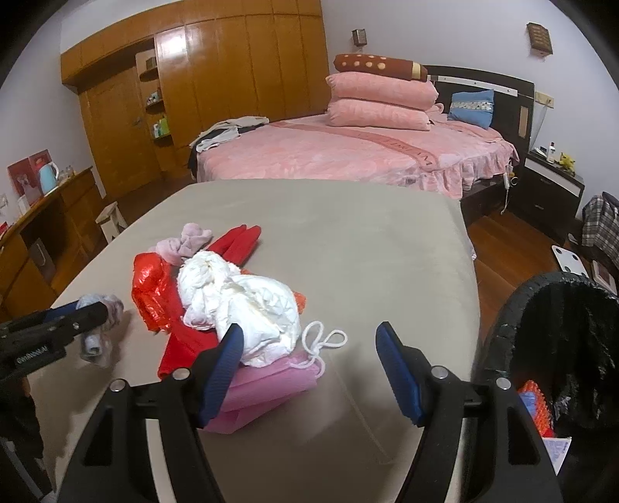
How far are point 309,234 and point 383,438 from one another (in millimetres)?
225

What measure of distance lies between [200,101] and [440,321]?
322.0 centimetres

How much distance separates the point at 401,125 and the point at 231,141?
980mm

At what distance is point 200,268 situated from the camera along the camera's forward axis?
16.2 centimetres

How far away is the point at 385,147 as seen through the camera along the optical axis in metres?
0.78

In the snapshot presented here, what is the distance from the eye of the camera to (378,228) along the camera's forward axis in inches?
10.93

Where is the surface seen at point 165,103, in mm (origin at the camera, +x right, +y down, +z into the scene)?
(-1740, -1934, 1966)

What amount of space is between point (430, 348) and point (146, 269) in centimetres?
25.9

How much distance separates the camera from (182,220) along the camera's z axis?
1.176 feet

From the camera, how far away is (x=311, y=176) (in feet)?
1.94

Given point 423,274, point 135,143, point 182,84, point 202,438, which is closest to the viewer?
point 202,438

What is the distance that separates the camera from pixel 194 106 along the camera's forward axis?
7.172 feet

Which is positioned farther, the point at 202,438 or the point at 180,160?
the point at 180,160

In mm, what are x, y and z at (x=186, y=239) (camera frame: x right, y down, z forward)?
(-145, -29, 251)

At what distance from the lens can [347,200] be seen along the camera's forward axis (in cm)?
34.1

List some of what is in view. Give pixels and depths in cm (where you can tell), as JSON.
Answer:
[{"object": "black bin", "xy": [560, 348]}, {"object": "wooden wardrobe", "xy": [231, 77], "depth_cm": 218.8}, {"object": "pink bed", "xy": [348, 154], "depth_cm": 72.2}, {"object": "nightstand", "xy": [553, 193]}, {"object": "white cord", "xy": [314, 349]}]

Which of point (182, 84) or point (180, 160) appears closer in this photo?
point (182, 84)

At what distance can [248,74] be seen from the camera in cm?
225.9
